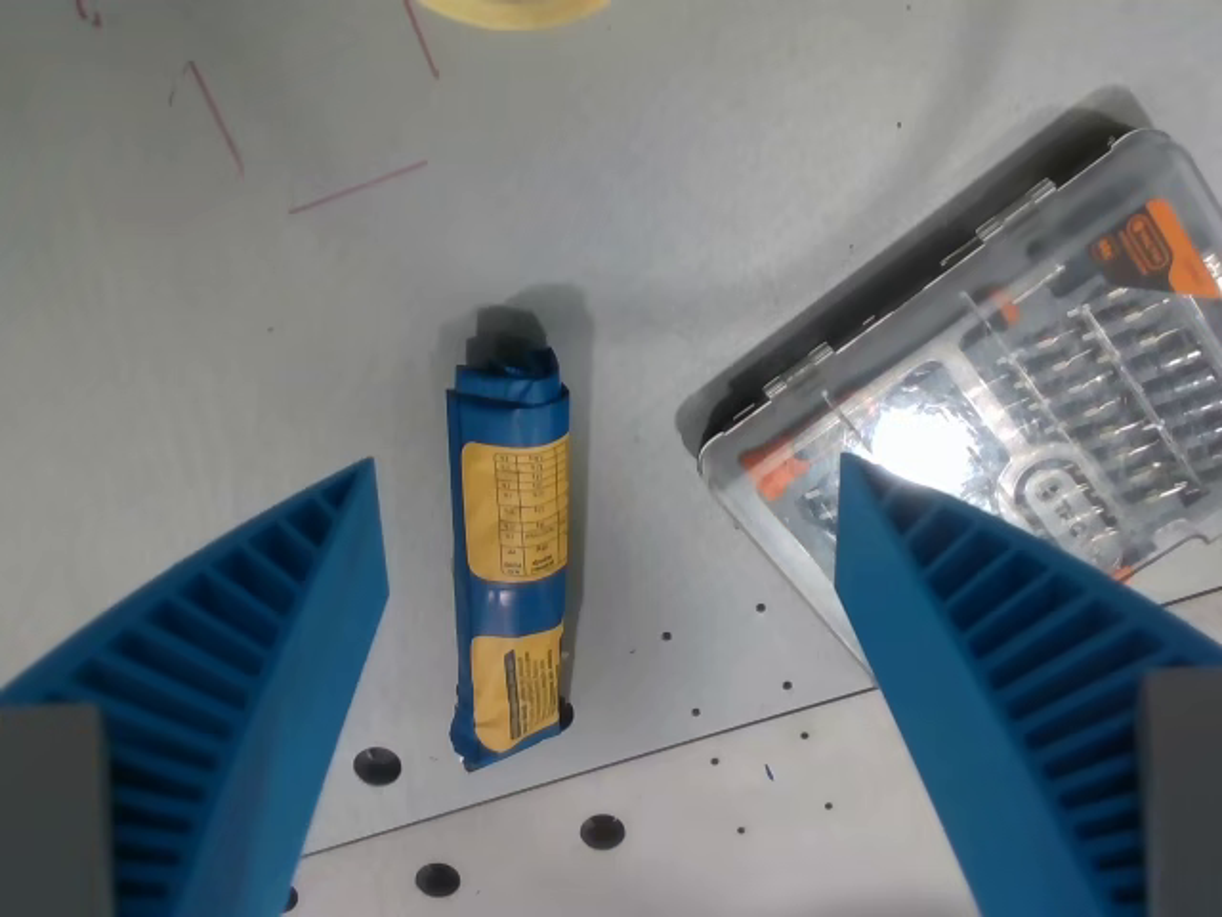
How far is it from the blue bag seen at x=512, y=581 over to the worktop seen at x=764, y=249? Report lengths in inches. Leave out the unit.
5
Can the hand, opened 3.2 inches, get around the blue bag? Return a boolean.
True
How long is the blue bag in reality? Report lengths in inches. Leave out the unit.
6
depth of the blue bag
Report lengths in inches. Leave out the unit.
15
